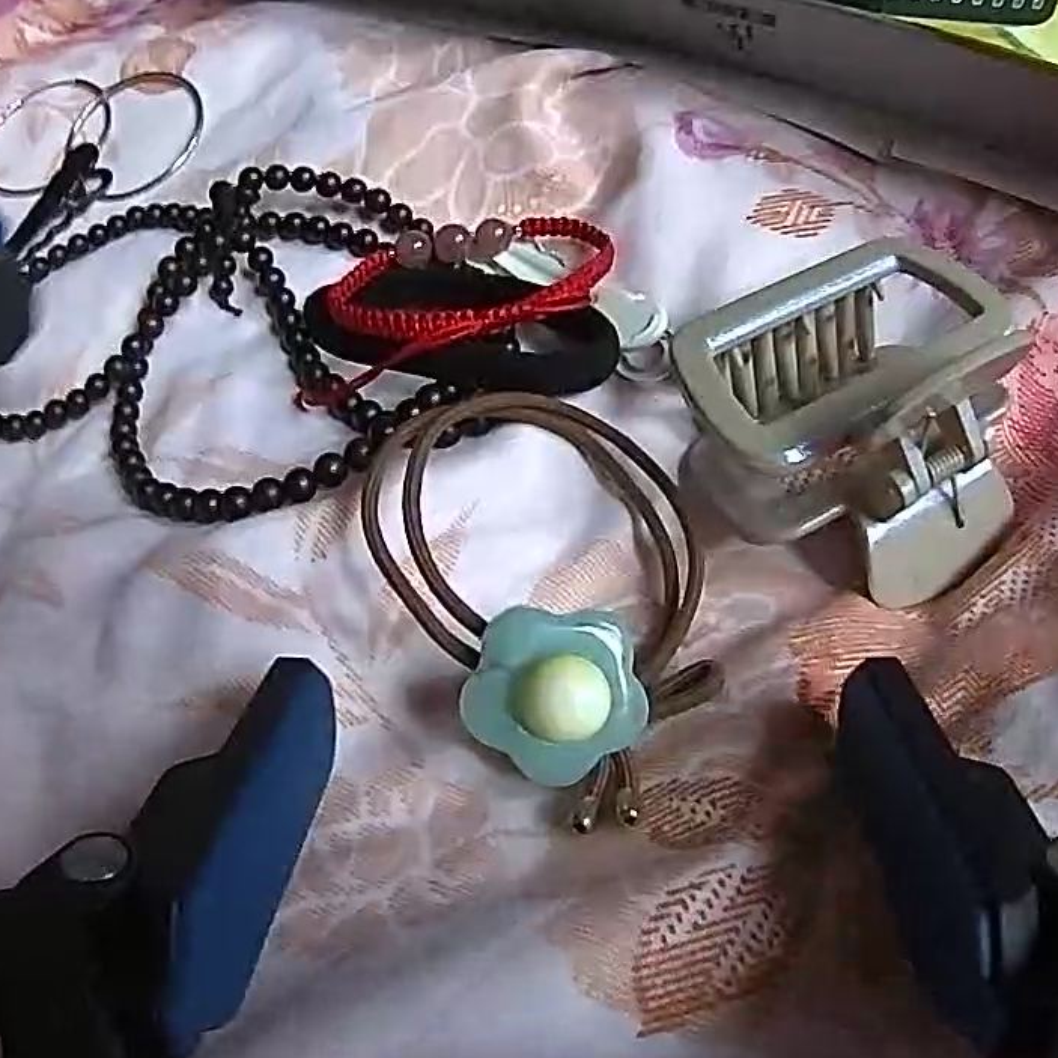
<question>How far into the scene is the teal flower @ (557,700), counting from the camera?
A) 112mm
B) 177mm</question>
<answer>A</answer>
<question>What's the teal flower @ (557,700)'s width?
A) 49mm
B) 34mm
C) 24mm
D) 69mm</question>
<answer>C</answer>
